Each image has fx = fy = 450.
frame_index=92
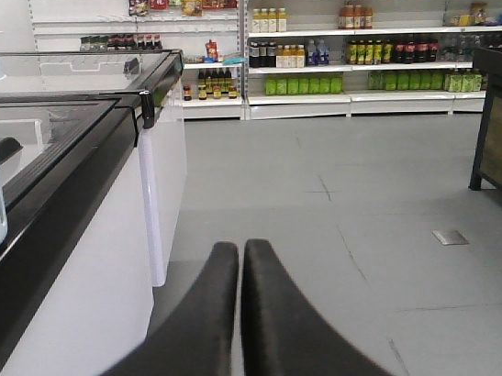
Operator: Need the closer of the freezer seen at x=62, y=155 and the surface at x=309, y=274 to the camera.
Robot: The freezer seen at x=62, y=155.
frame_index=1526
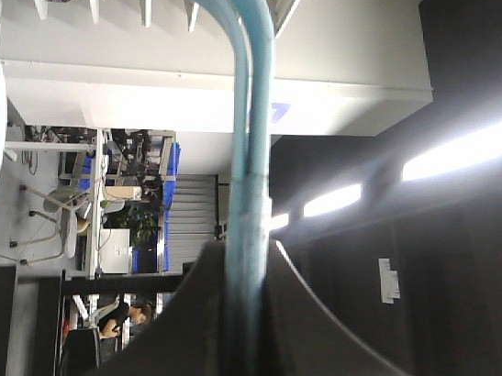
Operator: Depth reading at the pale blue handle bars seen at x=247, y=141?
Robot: Around 0.10 m.
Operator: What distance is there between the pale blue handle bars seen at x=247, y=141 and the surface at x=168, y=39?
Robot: Around 3.28 m.
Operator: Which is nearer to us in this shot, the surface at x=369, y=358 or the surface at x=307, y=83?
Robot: The surface at x=369, y=358.
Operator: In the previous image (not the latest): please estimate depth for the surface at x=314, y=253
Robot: Around 1.98 m.
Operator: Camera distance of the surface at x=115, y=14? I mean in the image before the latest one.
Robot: Around 3.95 m.
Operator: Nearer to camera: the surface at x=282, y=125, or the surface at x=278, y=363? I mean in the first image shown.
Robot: The surface at x=278, y=363.
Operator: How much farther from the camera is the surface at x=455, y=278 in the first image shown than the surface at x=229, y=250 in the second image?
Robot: 1.69 m.
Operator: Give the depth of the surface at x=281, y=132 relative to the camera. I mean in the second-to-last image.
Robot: Around 3.63 m.
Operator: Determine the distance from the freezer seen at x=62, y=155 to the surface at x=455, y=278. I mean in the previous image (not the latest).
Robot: Around 1.62 m.
